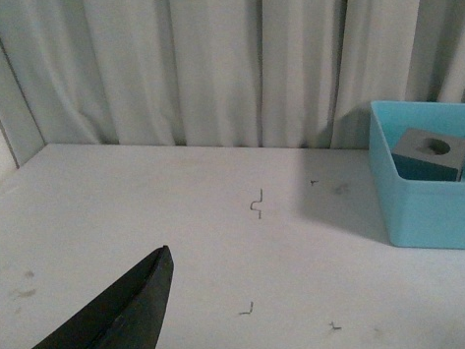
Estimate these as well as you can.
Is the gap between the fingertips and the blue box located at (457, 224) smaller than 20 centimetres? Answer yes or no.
no
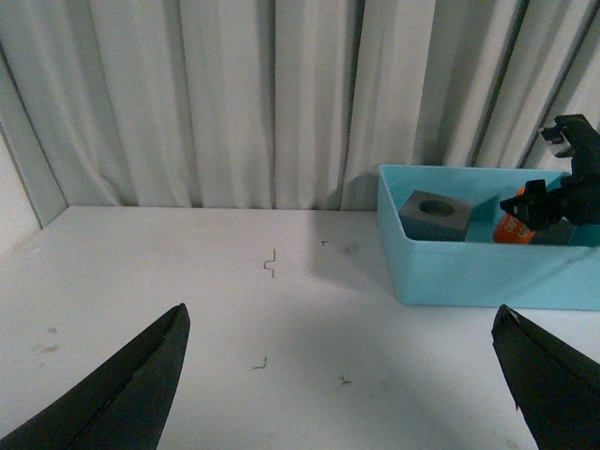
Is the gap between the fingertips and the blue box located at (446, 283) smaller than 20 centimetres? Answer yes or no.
no
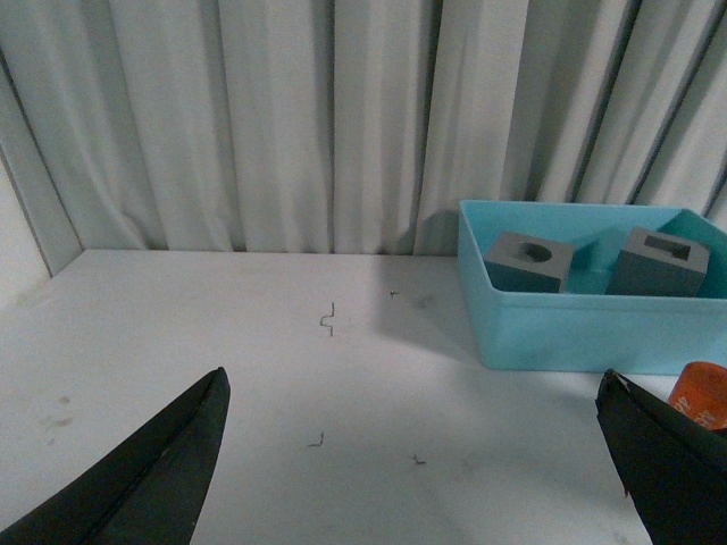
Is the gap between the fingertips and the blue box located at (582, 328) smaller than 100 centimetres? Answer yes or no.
yes
